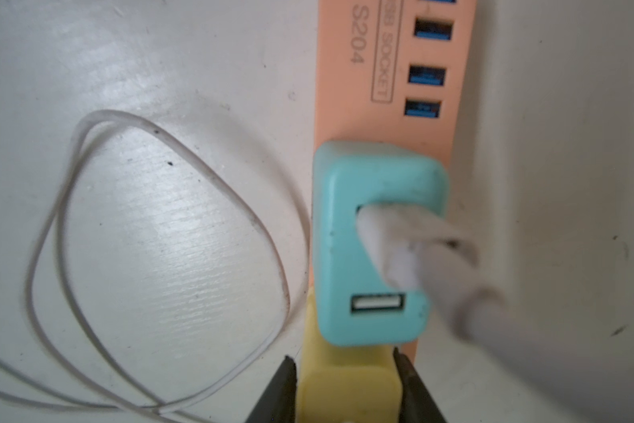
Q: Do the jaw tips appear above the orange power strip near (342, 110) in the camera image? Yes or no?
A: no
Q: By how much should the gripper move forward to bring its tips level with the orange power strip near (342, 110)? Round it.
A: about 3 cm
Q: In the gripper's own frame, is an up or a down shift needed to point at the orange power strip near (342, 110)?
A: up
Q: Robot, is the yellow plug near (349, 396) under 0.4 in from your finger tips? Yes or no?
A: no
